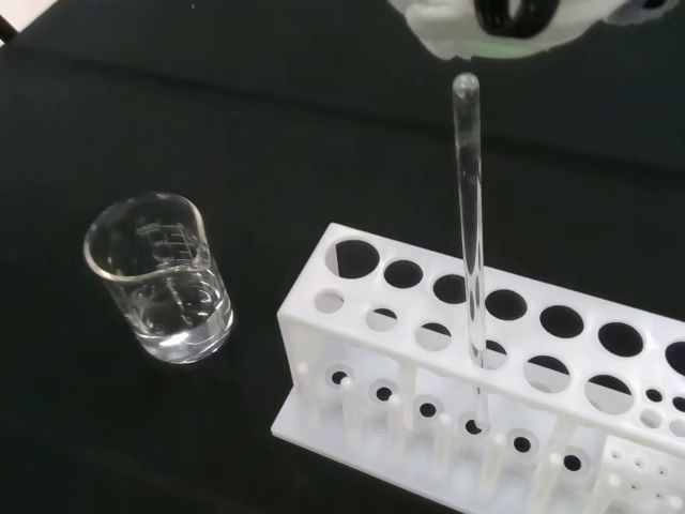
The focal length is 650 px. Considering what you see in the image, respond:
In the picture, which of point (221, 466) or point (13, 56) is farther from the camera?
point (13, 56)

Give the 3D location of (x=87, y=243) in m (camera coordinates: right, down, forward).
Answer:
(-0.149, -0.008, 0.380)

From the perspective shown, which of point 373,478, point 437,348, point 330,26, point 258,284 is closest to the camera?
point 437,348

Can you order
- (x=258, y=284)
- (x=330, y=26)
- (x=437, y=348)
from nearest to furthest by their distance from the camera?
(x=437, y=348) → (x=258, y=284) → (x=330, y=26)

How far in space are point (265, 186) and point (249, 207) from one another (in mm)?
25

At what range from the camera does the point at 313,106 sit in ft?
1.973

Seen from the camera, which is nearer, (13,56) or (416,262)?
(416,262)

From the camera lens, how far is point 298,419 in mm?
400

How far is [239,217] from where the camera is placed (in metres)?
0.517

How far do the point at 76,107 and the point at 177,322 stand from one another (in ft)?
1.025

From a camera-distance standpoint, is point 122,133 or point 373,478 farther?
point 122,133

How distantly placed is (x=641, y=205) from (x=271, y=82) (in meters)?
0.347

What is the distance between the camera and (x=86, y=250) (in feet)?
1.238

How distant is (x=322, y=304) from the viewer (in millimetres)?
356

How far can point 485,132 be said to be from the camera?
22.20 inches

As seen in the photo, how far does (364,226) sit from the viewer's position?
1.653ft

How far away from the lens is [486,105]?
0.585 metres

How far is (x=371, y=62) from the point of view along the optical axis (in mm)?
638

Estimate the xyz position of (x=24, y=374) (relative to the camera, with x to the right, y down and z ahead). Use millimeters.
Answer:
(-213, 77, 438)

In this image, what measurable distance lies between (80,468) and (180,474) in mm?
61

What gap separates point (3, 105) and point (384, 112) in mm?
366

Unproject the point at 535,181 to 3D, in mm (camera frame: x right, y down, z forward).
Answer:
(151, -61, 522)

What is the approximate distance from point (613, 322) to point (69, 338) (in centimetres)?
34.9
